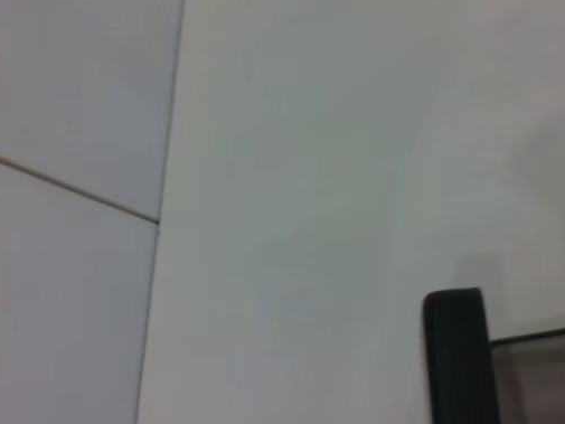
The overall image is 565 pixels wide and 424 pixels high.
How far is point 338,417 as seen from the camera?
0.286 metres

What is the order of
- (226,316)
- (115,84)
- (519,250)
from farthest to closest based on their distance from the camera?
(115,84)
(226,316)
(519,250)

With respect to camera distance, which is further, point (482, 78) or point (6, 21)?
point (6, 21)

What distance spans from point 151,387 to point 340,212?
152mm

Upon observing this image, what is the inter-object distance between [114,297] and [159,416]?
0.070 m

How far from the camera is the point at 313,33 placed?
1.268 ft

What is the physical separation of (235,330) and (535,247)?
0.529ft

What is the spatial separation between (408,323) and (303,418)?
0.066 meters

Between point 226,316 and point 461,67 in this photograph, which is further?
point 226,316

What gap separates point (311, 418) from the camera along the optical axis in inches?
11.66

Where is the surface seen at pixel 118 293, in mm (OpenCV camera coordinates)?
(-93, 46, 387)

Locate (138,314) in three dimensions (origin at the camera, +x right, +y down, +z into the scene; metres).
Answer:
(-0.083, 0.059, 0.393)

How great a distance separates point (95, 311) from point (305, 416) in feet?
0.457

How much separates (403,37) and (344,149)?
6.2 centimetres

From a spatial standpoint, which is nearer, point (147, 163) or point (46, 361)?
point (46, 361)

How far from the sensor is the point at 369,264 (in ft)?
0.988

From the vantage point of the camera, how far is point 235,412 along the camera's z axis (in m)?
0.331

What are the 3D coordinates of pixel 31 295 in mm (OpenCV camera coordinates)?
(-127, 43, 351)

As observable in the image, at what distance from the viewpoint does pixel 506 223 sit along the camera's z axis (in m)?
0.260

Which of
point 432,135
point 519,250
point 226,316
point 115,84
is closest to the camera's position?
point 519,250

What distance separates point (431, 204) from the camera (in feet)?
0.946

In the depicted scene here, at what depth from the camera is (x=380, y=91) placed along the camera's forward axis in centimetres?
33.2

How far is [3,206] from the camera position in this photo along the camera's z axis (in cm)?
35.3
